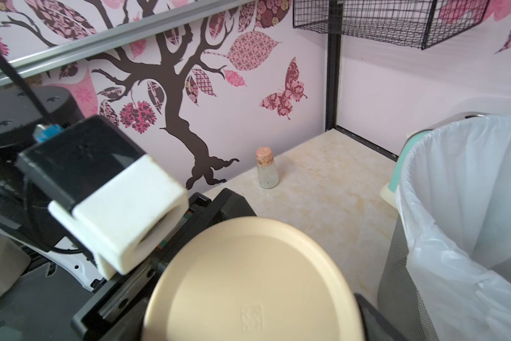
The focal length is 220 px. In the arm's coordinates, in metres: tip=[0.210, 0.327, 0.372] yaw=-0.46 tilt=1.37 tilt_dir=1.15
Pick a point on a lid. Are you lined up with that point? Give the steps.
Lid: pixel (253, 301)
Where the gripper would land if lowered vertically: (254, 309)
Error right in the picture ≈ 0.003 m
Error up in the picture ≈ -0.006 m, ignoring height (the point only appears above the landing spot because of the viewpoint)
Picture right, in the arm's axes = (cos(yaw), sin(yaw)) = (cos(-0.46), sin(-0.46)) = (0.896, -0.444)
Picture up, in the arm's axes = (-sin(yaw), cos(yaw)) = (0.444, 0.896)
Move = error right × picture right + error up × picture up = 0.003 × (0.896, -0.444) + (-0.006) × (0.444, 0.896) = (0.000, -0.007) m
New position = tip + move = (0.210, 0.327) + (0.000, -0.007) = (0.210, 0.320) m
Length of the move = √(0.000² + (-0.007)²) = 0.007 m
Lined up (within 0.02 m)? 0.007 < 0.02, so yes
